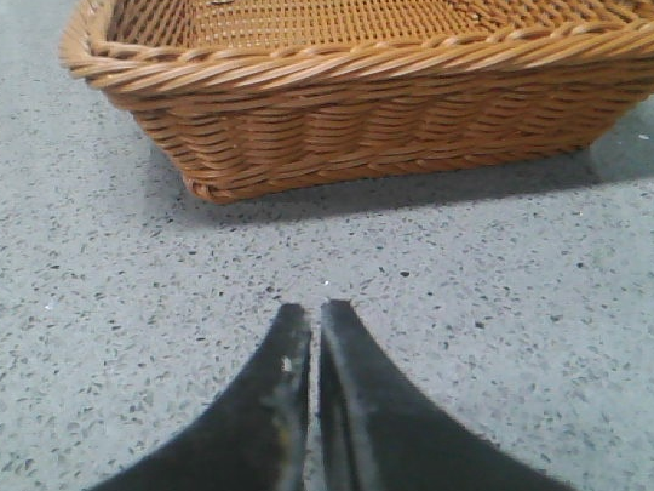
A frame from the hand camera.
Checking: how far is the surface at (64, 251) from my camera right now (inches)?
8.3 inches
Need to know if the surface at (201, 330) is further from the camera than the surface at (564, 446). (Y/N)
Y
From where this photo was taken, how far away is the surface at (170, 258) (inches)?
8.1 inches
